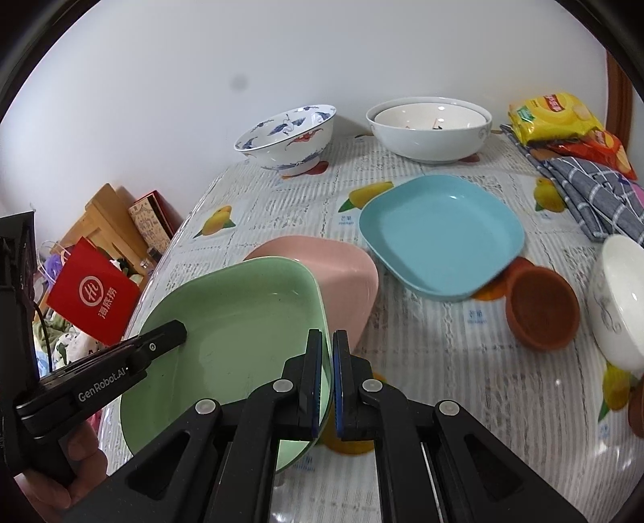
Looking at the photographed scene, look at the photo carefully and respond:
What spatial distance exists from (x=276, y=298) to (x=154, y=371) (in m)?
0.114

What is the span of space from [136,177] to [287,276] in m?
0.766

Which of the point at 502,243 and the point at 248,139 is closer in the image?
the point at 502,243

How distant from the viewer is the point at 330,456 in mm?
139

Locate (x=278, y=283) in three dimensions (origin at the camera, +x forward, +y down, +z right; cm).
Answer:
(17.4, 0.6, -3.5)

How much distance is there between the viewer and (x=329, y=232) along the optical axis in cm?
27.4

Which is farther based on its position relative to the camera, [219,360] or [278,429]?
[219,360]

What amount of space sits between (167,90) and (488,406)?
2.437ft

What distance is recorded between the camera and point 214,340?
0.571 feet

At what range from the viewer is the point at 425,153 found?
0.283 meters

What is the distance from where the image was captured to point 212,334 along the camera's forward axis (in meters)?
0.178

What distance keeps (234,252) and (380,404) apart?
280 millimetres

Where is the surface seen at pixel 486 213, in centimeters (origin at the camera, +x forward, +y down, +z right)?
(21.0, -6.3, 16.2)

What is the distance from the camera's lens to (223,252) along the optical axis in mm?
310

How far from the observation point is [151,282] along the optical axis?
330mm

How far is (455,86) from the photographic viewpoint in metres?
0.315

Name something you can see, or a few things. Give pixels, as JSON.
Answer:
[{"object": "yellow snack bag", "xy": [552, 117]}, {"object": "checked cloth", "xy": [595, 197]}]

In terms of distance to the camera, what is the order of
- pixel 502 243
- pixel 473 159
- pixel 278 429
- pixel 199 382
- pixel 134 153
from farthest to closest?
pixel 134 153, pixel 473 159, pixel 502 243, pixel 199 382, pixel 278 429
